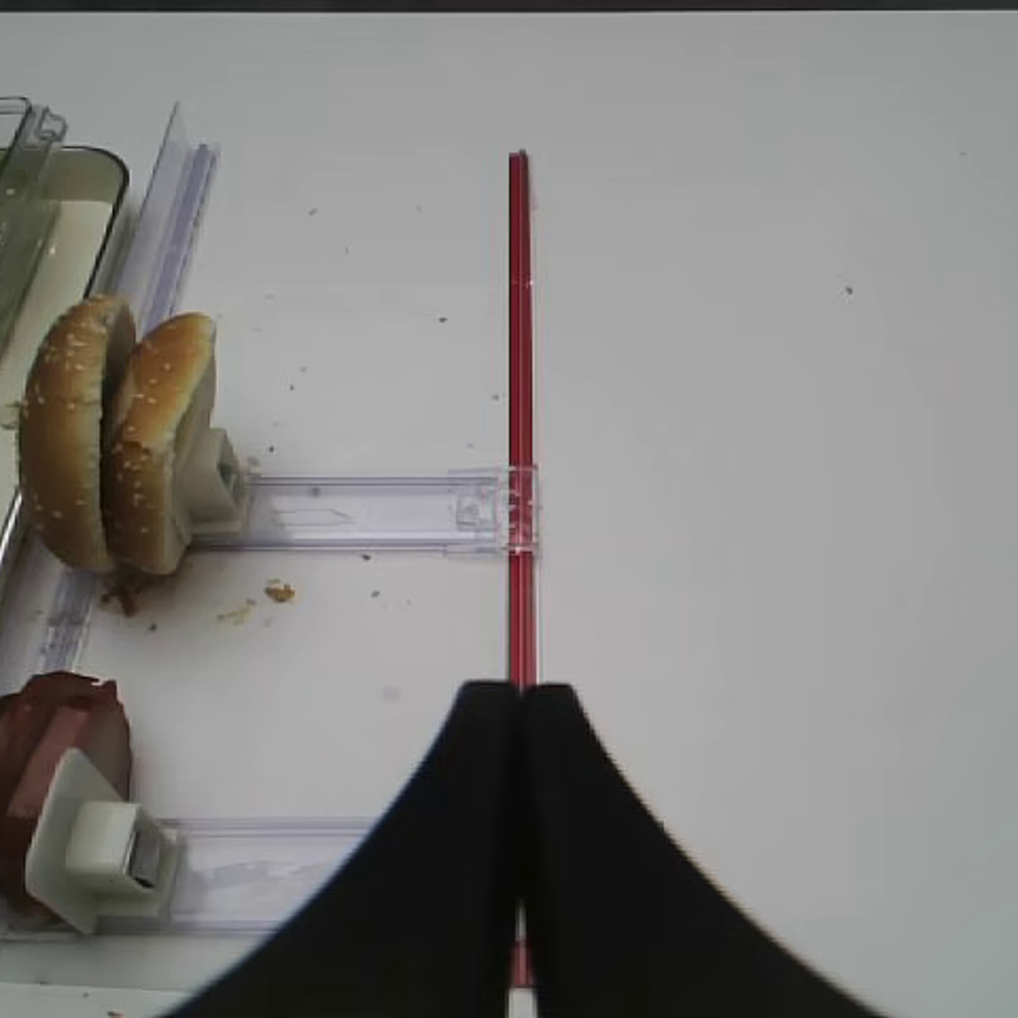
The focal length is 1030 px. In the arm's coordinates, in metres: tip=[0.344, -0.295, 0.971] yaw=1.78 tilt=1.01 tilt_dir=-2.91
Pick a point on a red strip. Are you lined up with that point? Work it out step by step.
Red strip: at (522, 641)
Going straight down, the gripper lands at: (545, 1011)
Gap right in the image ≈ -0.007 m
Gap up in the image ≈ 0.114 m
Image right, in the arm's axes = (cos(yaw), sin(yaw)) = (cos(1.78), sin(1.78)) = (-0.208, 0.978)
Image up, in the arm's axes = (-sin(yaw), cos(yaw)) = (-0.978, -0.208)
Move = gap right × image right + gap up × image up = -0.007 × (-0.208, 0.978) + 0.114 × (-0.978, -0.208) = (-0.110, -0.031) m
Goal = tip + move = (0.344, -0.295) + (-0.110, -0.031) = (0.234, -0.326) m
Length of the move = √((-0.110)² + (-0.031)²) = 0.114 m
Lined up (within 0.02 m)? 0.114 ≥ 0.02, so no
